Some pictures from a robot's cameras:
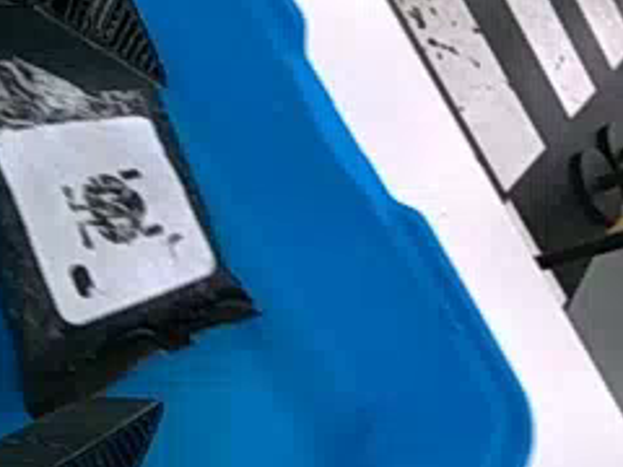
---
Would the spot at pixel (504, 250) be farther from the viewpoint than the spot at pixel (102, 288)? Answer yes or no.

yes

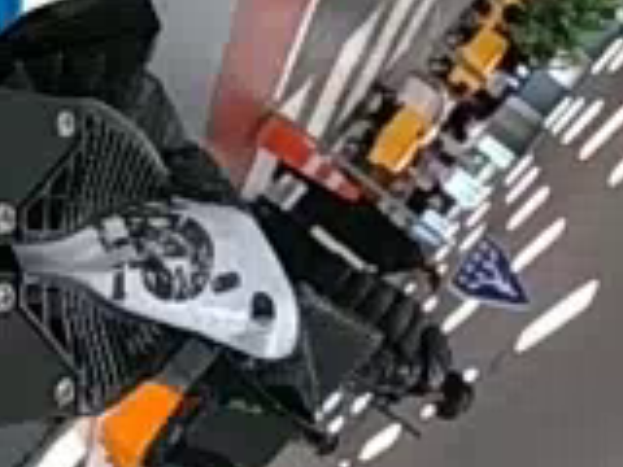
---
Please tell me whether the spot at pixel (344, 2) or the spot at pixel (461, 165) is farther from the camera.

the spot at pixel (461, 165)

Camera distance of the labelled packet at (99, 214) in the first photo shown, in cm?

19.5 centimetres

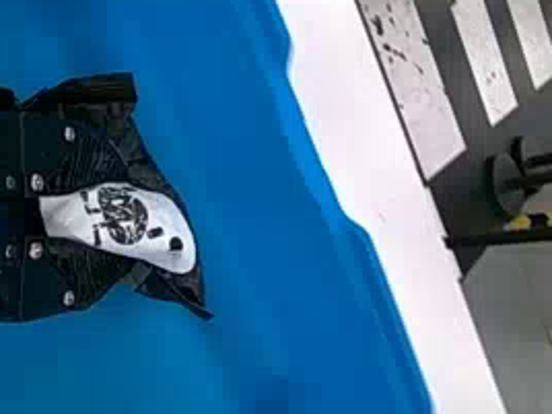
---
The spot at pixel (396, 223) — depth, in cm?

35.1 centimetres

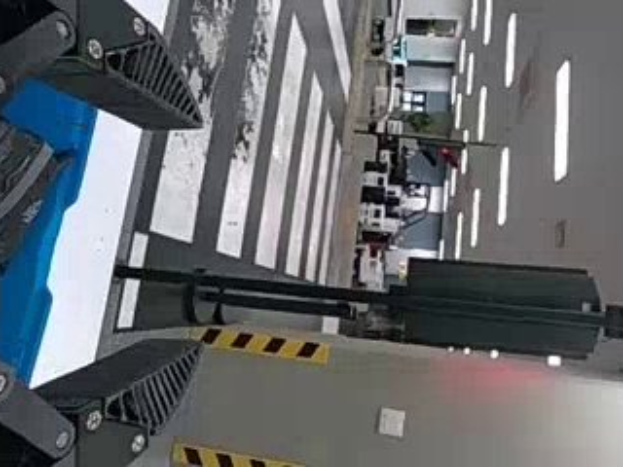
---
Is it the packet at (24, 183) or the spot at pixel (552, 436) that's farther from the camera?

the spot at pixel (552, 436)

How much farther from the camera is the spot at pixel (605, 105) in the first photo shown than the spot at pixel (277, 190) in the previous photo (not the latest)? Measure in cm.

233.0 centimetres

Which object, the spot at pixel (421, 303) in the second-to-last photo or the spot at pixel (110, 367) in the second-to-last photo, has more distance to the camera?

the spot at pixel (421, 303) in the second-to-last photo

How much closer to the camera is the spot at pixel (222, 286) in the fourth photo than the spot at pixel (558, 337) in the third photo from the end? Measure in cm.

365.8 centimetres

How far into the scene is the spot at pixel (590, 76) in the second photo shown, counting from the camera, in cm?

790.9 centimetres

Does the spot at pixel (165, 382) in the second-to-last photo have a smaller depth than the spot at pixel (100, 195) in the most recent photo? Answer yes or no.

yes

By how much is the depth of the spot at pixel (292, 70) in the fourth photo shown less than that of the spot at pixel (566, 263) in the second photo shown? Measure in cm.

227.2 centimetres

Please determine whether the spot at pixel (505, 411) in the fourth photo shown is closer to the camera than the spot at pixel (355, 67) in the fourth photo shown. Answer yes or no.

yes

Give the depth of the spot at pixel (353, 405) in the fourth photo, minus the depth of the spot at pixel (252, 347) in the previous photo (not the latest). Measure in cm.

196.4 centimetres

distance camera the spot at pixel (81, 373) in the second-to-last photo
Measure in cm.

19.0 centimetres

